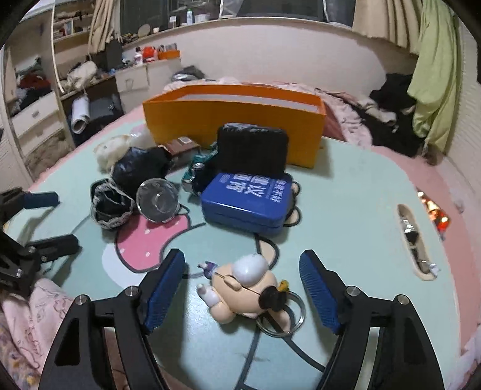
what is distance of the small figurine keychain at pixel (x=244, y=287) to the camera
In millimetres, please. 83 mm.
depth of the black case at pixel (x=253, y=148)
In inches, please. 5.8 in.
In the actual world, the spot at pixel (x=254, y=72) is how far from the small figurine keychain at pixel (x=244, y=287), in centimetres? 145.4 cm.
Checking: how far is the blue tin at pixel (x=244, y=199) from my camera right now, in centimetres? 13.4 cm.
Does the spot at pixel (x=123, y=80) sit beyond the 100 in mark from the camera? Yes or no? No.
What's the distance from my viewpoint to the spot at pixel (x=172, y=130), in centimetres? 23.0 cm.
